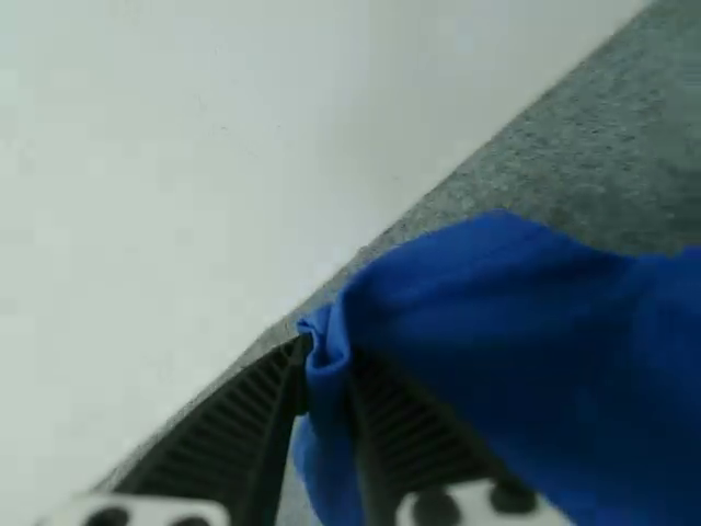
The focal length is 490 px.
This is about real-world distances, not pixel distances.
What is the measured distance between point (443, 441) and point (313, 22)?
0.863 ft

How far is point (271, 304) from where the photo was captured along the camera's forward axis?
425 millimetres

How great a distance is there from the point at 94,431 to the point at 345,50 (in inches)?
15.53

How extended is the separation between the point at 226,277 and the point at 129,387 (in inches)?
5.57

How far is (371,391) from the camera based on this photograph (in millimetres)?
111

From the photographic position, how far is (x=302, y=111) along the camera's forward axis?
320mm

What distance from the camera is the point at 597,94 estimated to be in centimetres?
34.9

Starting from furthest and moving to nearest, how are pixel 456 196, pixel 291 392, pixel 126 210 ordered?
1. pixel 456 196
2. pixel 126 210
3. pixel 291 392

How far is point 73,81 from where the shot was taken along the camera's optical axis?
264mm

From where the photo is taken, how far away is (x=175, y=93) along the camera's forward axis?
284mm

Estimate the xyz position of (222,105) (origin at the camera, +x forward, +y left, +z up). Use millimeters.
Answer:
(298, 76, 96)

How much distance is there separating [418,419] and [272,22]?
0.251 meters

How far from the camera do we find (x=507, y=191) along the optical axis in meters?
0.354

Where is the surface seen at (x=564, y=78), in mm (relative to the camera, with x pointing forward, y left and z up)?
(371, -161, 139)

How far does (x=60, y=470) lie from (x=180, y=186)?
0.334m

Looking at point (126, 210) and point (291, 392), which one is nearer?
point (291, 392)

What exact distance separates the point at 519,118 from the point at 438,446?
13.37 inches

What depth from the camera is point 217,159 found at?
31.9 centimetres

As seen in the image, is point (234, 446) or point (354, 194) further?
point (354, 194)

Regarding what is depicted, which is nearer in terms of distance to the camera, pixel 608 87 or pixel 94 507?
pixel 94 507

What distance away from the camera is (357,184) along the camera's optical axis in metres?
0.373

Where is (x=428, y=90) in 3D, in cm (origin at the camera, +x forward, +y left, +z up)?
(34.4, -5.6, 12.1)

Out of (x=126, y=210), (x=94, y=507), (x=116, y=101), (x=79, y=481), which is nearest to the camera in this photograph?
(x=94, y=507)
